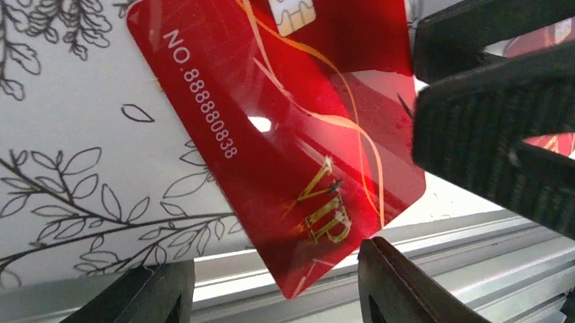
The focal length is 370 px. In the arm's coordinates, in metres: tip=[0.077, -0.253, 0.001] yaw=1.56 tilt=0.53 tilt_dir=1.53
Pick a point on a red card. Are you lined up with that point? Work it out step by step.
Red card: pixel (274, 117)
Where the gripper would land: (277, 256)
Gap right in the image ≈ -0.001 m
Gap up in the image ≈ 0.041 m
Image right, in the arm's axes = (cos(yaw), sin(yaw)) = (cos(1.56), sin(1.56)) = (0.011, 1.000)
Image up, in the arm's axes = (-sin(yaw), cos(yaw)) = (-1.000, 0.011)
Move = gap right × image right + gap up × image up = -0.001 × (0.011, 1.000) + 0.041 × (-1.000, 0.011) = (-0.041, -0.001) m
Goal = tip + move = (0.077, -0.253) + (-0.041, -0.001) = (0.036, -0.254) m
Length of the move = √((-0.041)² + (-0.001)²) = 0.041 m
Lined up (within 0.02 m)? 0.041 ≥ 0.02, so no
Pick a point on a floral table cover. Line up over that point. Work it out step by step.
Floral table cover: pixel (38, 134)
Where the gripper would land: (277, 256)
Gap right in the image ≈ -0.043 m
Gap up in the image ≈ 0.048 m
Image right, in the arm's axes = (cos(yaw), sin(yaw)) = (cos(1.56), sin(1.56)) = (0.011, 1.000)
Image up, in the arm's axes = (-sin(yaw), cos(yaw)) = (-1.000, 0.011)
Move = gap right × image right + gap up × image up = -0.043 × (0.011, 1.000) + 0.048 × (-1.000, 0.011) = (-0.048, -0.042) m
Goal = tip + move = (0.077, -0.253) + (-0.048, -0.042) = (0.029, -0.295) m
Length of the move = √((-0.048)² + (-0.042)²) = 0.064 m
Lined up before moving (within 0.02 m)? 0.064 ≥ 0.02, so no
